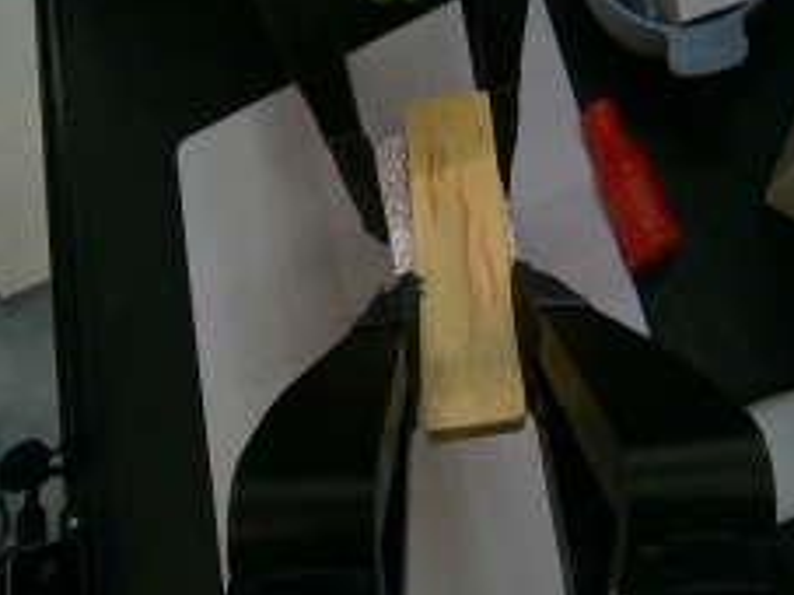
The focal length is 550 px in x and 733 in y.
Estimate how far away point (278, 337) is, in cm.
33.5
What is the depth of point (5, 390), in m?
0.504
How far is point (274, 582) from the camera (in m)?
0.071
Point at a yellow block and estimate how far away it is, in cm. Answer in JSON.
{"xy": [466, 323], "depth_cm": 13.2}
